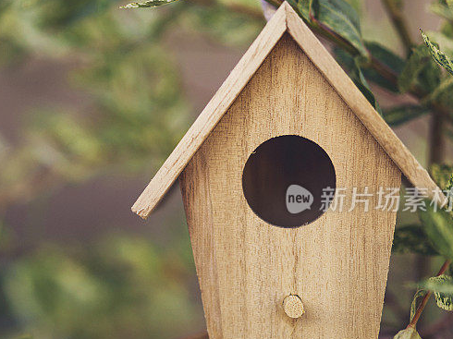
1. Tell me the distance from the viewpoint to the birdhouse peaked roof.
27.2 cm.
